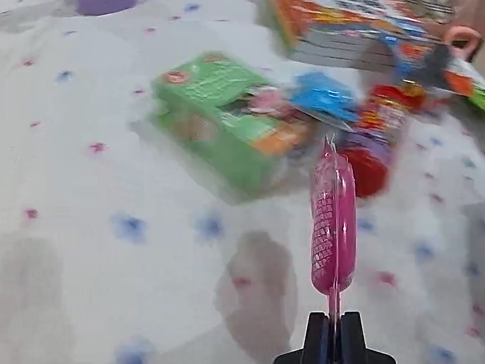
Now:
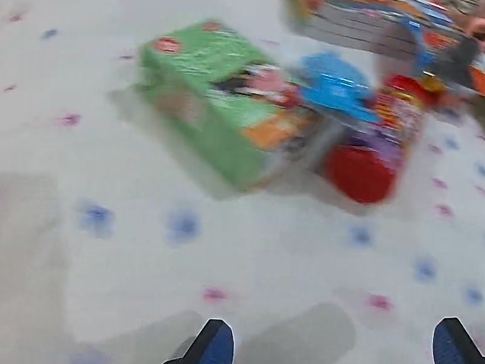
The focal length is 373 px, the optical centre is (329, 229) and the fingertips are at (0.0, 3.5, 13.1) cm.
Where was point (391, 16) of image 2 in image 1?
[369, 34]
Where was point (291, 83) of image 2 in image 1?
[288, 99]
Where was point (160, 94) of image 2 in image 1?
[174, 120]
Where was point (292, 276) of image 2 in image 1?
[307, 263]
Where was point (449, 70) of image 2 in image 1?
[427, 76]
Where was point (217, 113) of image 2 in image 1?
[228, 131]
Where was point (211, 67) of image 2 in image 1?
[217, 93]
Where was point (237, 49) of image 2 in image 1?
[238, 75]
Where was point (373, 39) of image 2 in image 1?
[354, 56]
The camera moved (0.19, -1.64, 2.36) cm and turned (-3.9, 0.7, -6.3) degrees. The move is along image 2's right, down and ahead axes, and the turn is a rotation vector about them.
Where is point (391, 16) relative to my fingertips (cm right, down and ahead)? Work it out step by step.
Same point in image 1: (369, 34)
Lens distortion: too large to triangulate
Depth ≈ 24.5 cm
Right of the camera ≈ 4.7 cm
Down from the camera ≈ -15.9 cm
Offset = (right, down, depth) − fingertips = (4.7, -15.9, 24.5) − (0.0, 3.5, 13.1) = (4.7, -19.4, 11.4) cm
If I closed now, would that point be between the fingertips? no
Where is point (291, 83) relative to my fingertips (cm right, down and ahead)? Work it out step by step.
Same point in image 1: (288, 99)
Lens distortion: too large to triangulate
Depth ≈ 16.1 cm
Right of the camera ≈ -1.7 cm
Down from the camera ≈ -6.7 cm
Offset = (right, down, depth) − fingertips = (-1.7, -6.7, 16.1) − (0.0, 3.5, 13.1) = (-1.7, -10.2, 3.0) cm
If I closed now, would that point be between the fingertips? no
